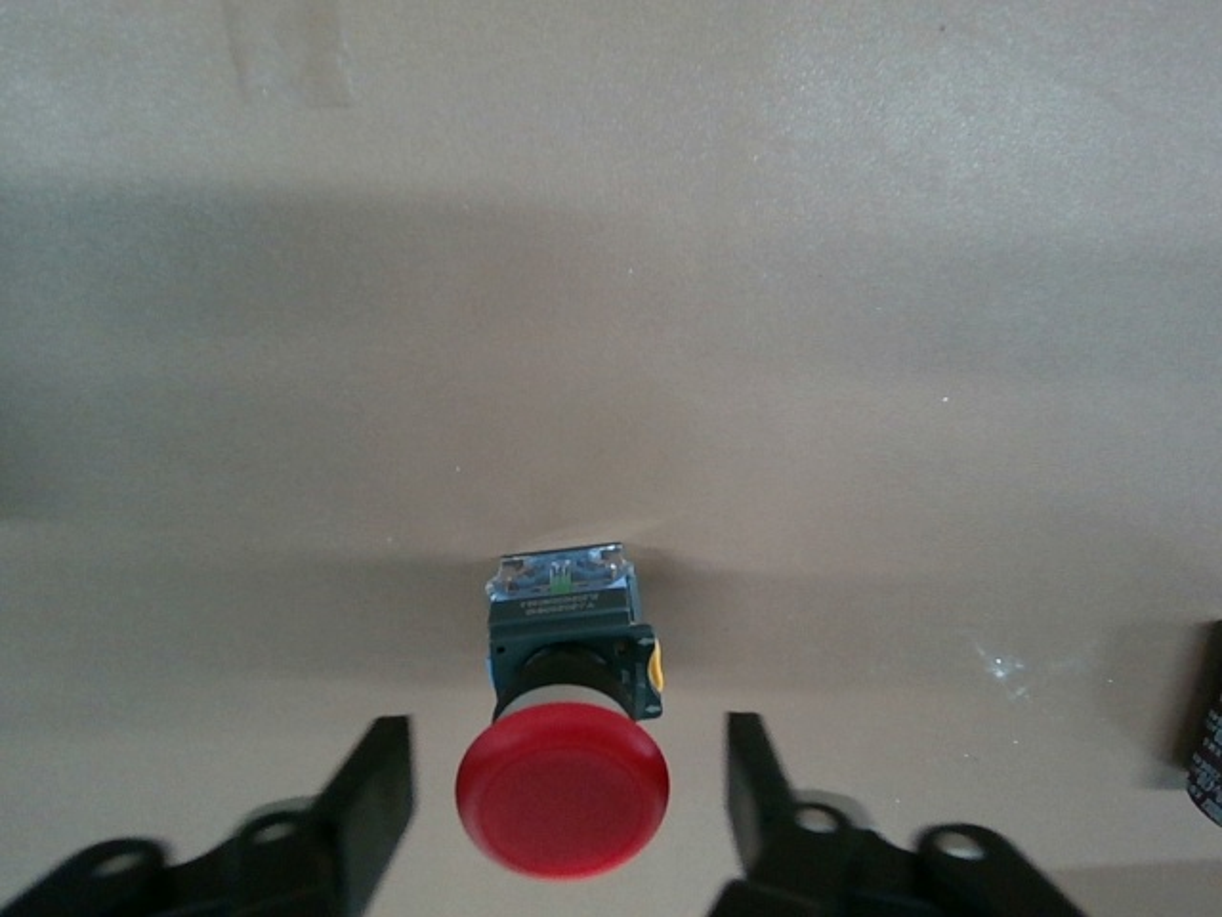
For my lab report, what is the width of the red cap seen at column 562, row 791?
37 mm
